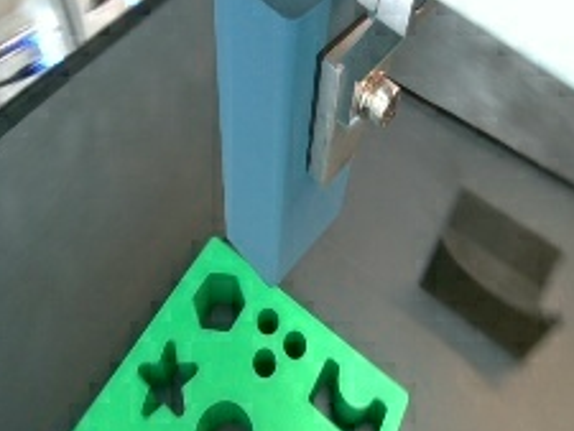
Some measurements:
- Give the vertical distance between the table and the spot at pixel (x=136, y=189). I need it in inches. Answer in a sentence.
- Measured up from the table, the spot at pixel (x=136, y=189) is at 3.2 in.
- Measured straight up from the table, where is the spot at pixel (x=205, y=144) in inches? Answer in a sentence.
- Measured up from the table, the spot at pixel (x=205, y=144) is at 2.6 in.
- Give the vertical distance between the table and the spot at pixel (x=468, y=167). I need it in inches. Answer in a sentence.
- Measured up from the table, the spot at pixel (x=468, y=167) is at 0.0 in.
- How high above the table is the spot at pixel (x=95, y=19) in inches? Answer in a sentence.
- Relative to the table, the height of the spot at pixel (x=95, y=19) is 3.8 in.
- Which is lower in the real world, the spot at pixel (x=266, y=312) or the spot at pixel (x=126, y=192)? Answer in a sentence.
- Of the spot at pixel (x=266, y=312) and the spot at pixel (x=126, y=192), the spot at pixel (x=266, y=312) is lower.
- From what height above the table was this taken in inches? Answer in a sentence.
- The lens's height over the table is 16.2 in.
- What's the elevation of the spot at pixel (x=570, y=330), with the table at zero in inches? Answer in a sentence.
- Measured up from the table, the spot at pixel (x=570, y=330) is at 0.0 in.
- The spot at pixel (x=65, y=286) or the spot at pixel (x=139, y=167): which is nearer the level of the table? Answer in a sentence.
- Of the spot at pixel (x=65, y=286) and the spot at pixel (x=139, y=167), the spot at pixel (x=65, y=286) is lower.
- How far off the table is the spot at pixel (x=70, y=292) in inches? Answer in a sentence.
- The spot at pixel (x=70, y=292) is 2.6 in above the table.
